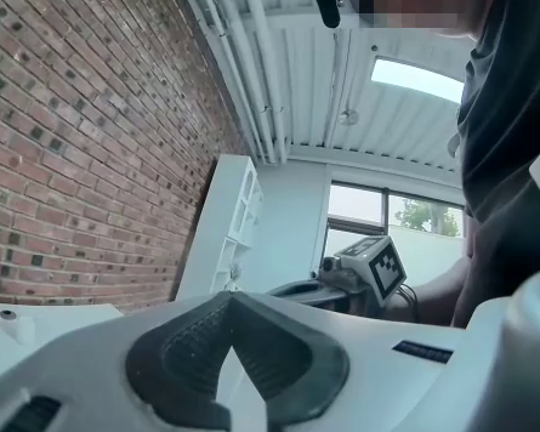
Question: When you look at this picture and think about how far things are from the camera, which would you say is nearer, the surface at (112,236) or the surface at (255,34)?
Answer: The surface at (112,236)

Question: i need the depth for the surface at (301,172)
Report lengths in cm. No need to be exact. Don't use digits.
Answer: Two hundred seventy-four centimetres

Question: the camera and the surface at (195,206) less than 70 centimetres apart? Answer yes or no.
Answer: No

